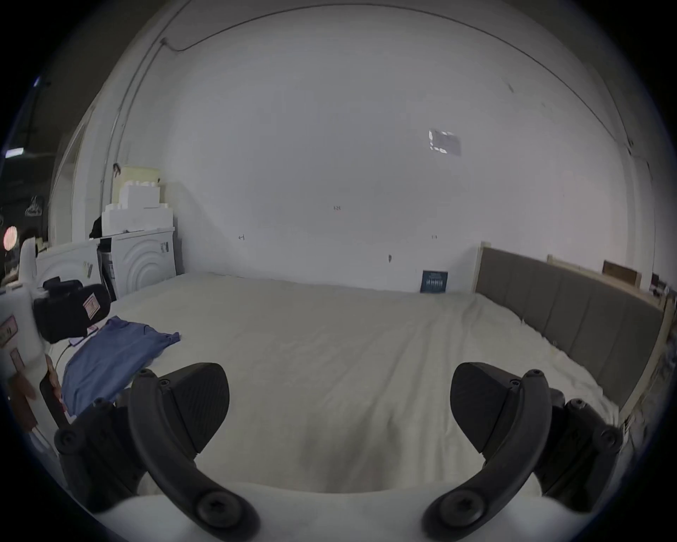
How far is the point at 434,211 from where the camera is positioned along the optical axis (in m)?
1.104

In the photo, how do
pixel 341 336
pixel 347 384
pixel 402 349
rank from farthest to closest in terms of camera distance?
pixel 341 336
pixel 402 349
pixel 347 384

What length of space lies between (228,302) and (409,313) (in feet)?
2.596

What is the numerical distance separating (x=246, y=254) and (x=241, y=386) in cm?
106.1

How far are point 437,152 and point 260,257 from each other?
1.342 metres

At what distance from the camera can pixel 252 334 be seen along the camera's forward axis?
59.2 centimetres

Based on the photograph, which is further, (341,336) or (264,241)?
(264,241)

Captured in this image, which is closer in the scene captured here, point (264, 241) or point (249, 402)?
point (249, 402)

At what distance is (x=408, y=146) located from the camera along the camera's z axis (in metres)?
1.033

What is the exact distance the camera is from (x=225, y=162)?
1154 mm

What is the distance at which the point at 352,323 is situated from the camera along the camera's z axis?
711mm

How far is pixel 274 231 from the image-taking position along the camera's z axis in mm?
1226

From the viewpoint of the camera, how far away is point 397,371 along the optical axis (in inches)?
17.85

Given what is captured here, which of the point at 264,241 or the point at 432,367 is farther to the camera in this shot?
the point at 264,241

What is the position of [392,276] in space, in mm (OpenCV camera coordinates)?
(336, 32, 1216)

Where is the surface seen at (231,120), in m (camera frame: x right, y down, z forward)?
(-0.799, -1.127, 1.075)

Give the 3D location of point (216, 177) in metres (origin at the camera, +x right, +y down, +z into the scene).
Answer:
(-0.884, -0.681, 1.185)

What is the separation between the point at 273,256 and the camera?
1261 millimetres

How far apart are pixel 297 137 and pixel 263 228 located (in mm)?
641

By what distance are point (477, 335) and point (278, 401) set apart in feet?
2.177

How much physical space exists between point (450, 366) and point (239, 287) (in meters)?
1.032

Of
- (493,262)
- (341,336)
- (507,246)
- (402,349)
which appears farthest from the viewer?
(507,246)

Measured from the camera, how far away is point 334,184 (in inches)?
44.56
